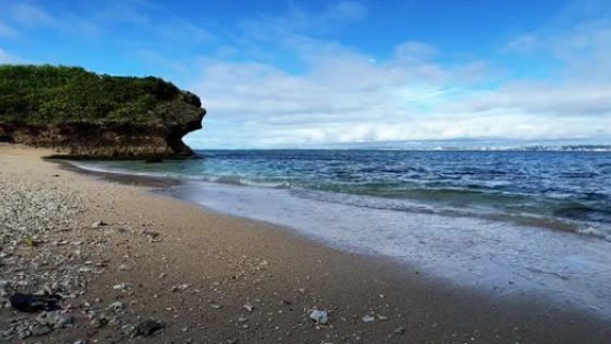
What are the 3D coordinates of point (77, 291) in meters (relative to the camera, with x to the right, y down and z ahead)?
(-2.65, 1.40, 4.89)

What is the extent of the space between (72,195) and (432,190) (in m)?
13.6

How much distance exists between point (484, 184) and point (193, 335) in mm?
19228

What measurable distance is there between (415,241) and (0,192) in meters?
12.1

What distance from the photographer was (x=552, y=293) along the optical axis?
5.53 m

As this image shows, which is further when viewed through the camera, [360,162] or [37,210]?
[360,162]

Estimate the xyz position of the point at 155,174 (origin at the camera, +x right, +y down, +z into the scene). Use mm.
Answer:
(-9587, 173, 26566)

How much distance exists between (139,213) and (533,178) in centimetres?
2387

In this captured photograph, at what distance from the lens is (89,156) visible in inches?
1744

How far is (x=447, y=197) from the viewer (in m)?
15.6

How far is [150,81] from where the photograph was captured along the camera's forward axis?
5038 cm

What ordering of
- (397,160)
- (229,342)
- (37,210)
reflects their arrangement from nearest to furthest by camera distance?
(229,342), (37,210), (397,160)

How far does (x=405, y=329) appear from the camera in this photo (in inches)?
169

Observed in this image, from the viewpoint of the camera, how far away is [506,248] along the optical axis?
8.06 m

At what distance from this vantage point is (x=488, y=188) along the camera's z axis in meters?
18.2

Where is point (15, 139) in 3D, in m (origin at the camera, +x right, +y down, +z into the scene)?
(-29.95, -3.36, 43.53)

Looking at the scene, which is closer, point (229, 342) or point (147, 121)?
point (229, 342)

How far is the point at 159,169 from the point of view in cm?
3186

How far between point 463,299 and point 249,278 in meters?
2.88

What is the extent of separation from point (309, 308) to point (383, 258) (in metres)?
2.74

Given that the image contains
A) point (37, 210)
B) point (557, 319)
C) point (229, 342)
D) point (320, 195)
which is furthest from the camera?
point (320, 195)

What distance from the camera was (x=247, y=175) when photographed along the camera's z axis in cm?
2728
